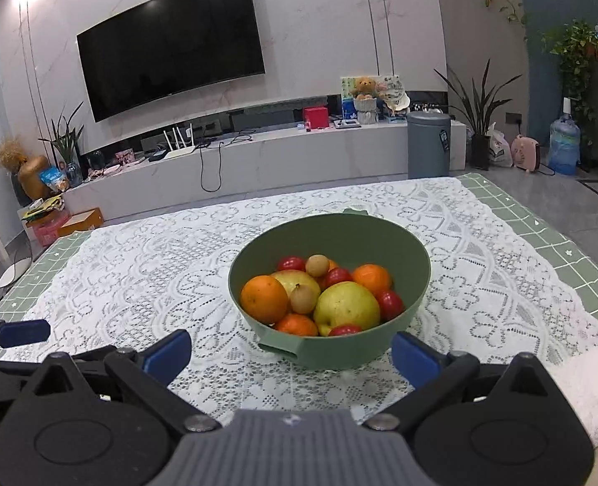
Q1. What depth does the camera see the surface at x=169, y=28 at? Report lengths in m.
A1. 1.470m.

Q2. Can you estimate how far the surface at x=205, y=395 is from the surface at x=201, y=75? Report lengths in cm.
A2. 189.7cm.

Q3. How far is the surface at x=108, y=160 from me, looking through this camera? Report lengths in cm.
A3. 204.8cm.

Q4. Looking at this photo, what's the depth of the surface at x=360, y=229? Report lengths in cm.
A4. 37.5cm.

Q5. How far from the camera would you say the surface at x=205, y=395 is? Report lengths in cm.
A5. 27.2cm.

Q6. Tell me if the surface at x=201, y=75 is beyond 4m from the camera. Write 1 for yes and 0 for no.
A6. 0

